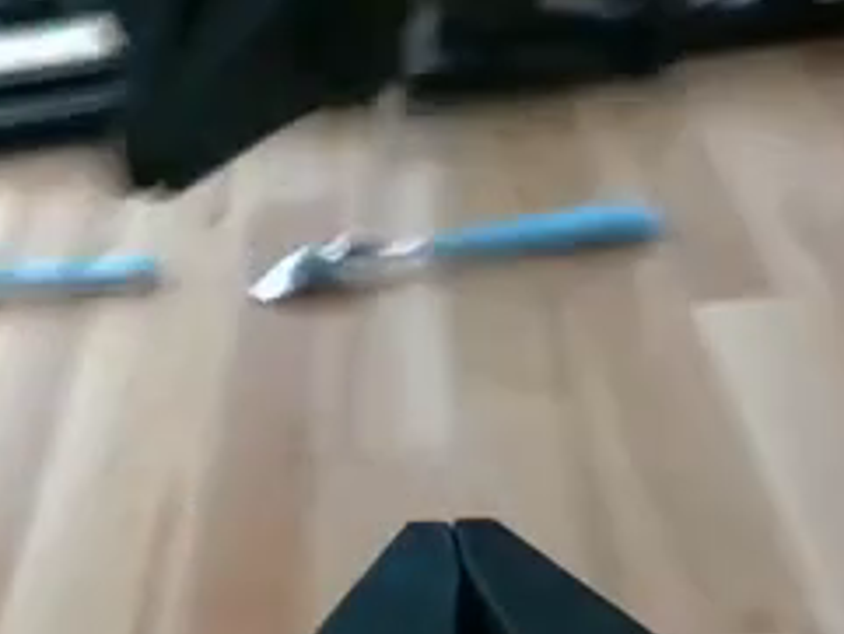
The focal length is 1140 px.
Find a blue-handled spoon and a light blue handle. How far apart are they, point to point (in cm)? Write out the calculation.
Blue-handled spoon: pixel (355, 260), depth ≈ 45.4 cm
Light blue handle: pixel (597, 225), depth ≈ 43.1 cm
Gap across the image ≈ 9.2 cm
Depth gap = 45.4 − 43.1 = 2.3 cm
Distance = √(gap across the image² + depth gap²) = √(9.2² + 2.3²) = 9.5 cm
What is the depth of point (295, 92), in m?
0.231
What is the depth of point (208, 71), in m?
0.203
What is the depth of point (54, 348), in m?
0.439
